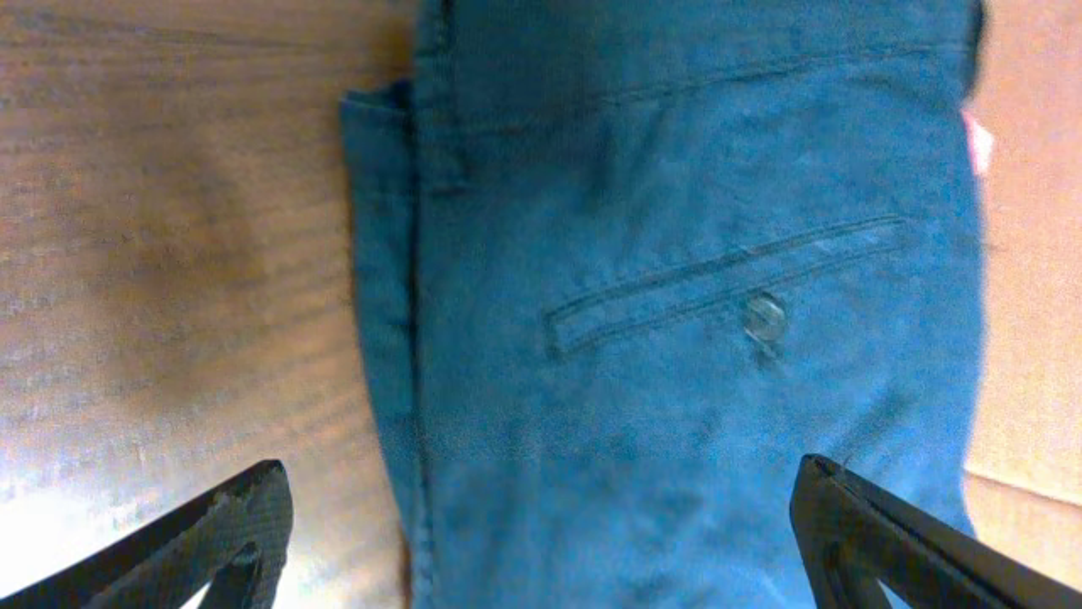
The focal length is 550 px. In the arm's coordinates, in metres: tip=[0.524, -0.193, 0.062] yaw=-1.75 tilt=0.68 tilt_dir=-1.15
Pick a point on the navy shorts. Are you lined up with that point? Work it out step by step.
Navy shorts: at (670, 256)
Where the gripper would land if lowered vertically: (403, 416)
Offset right in the image ~ 0.079 m
Offset up in the image ~ 0.045 m
Image right, in the arm's axes = (cos(yaw), sin(yaw)) = (cos(-1.75), sin(-1.75)) = (-0.178, -0.984)
Image up, in the arm's axes = (-sin(yaw), cos(yaw)) = (0.984, -0.178)
Move = offset right * image right + offset up * image up = 0.079 * (-0.178, -0.984) + 0.045 * (0.984, -0.178) = (0.030, -0.086) m
Goal = tip + move = (0.524, -0.193) + (0.030, -0.086) = (0.554, -0.279) m
Length of the move = sqrt(0.030**2 + (-0.086)**2) = 0.091 m
Lined up (within 0.02 m)? 0.091 >= 0.02, so no
